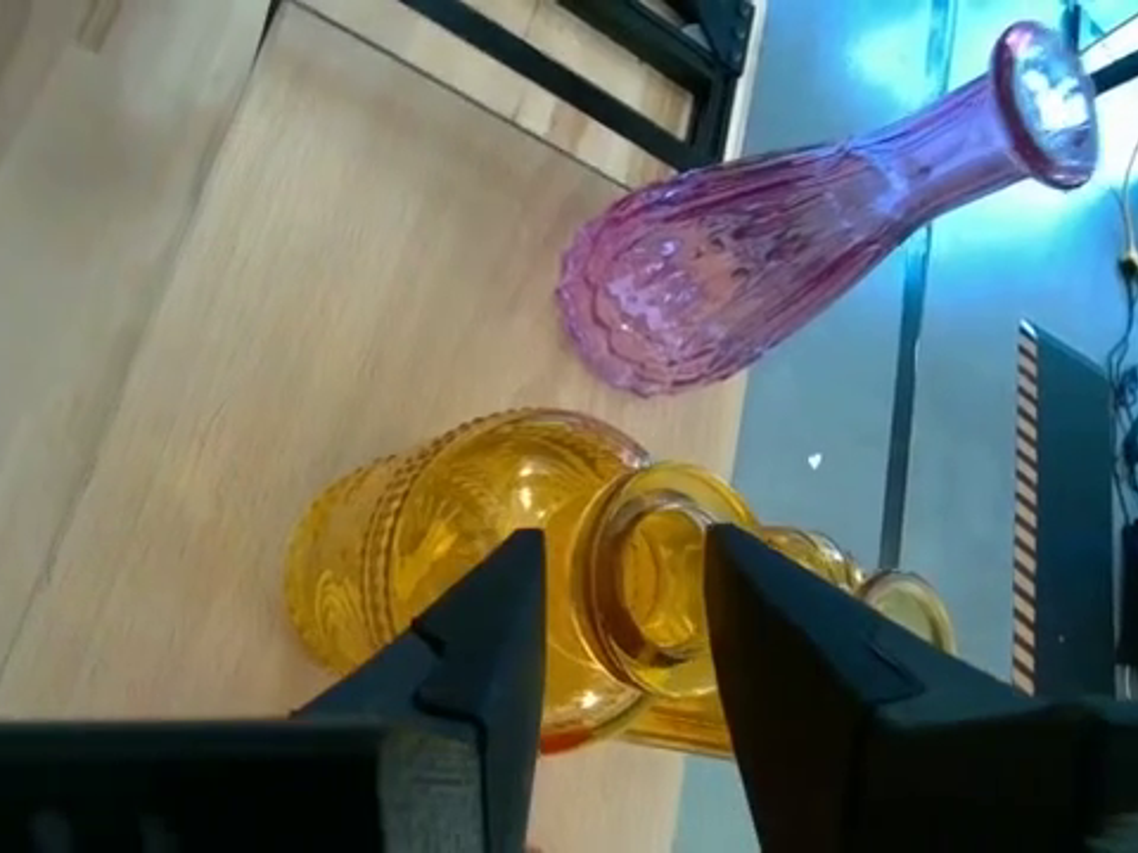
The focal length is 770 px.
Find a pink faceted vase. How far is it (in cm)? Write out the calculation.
Position in the image: (726, 249)
Opposite edges: (569, 334), (1091, 103)
Apparent size = √((1091 - 569)² + (334 - 103)²) = 571 px
Actual size ≈ 14.8 cm
Distance from the camera = focal length · actual size / apparent size = 770 · 14.8 / 571 = 20.0 cm
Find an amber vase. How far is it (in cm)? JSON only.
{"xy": [544, 470], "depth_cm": 14.6}
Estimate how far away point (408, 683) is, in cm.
6.3
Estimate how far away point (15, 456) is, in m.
0.297
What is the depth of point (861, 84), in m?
2.139
